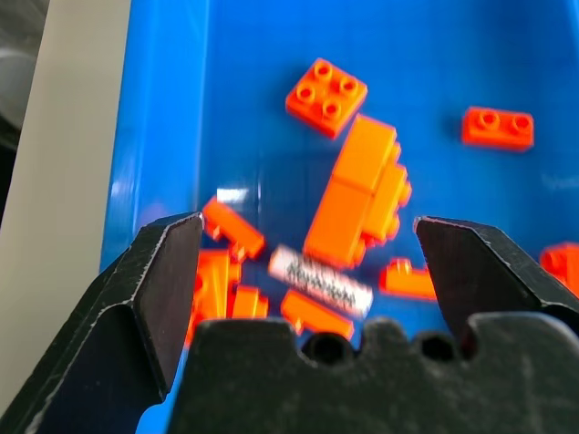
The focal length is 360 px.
| the spot at pixel column 245, row 162 distance from viewpoint | 0.17 meters |
| lens-to-battery at column 320, row 278 distance | 0.15 meters |
| more distant of the spot at pixel column 473, row 124 / the spot at pixel column 392, row 175 | The spot at pixel column 473, row 124 |
| the spot at pixel column 15, row 208–the battery at column 320, row 278 distance | 0.15 meters |
| viewer distance to the spot at pixel column 43, row 267 | 0.17 meters |
| closer: the spot at pixel column 133, row 201 or the spot at pixel column 15, row 208 | The spot at pixel column 133, row 201 |
| depth at the spot at pixel column 274, row 34 | 0.19 meters |
| the spot at pixel column 274, row 34 → the spot at pixel column 473, row 124 length | 0.11 meters |
